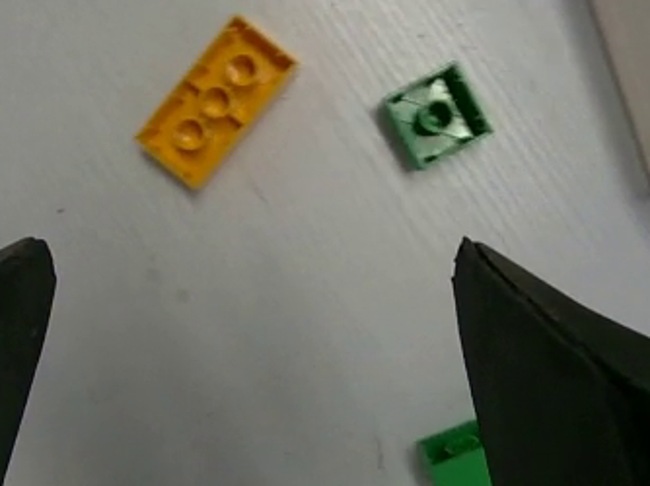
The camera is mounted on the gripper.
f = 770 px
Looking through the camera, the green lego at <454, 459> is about 27.9 cm away.
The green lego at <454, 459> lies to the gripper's right.
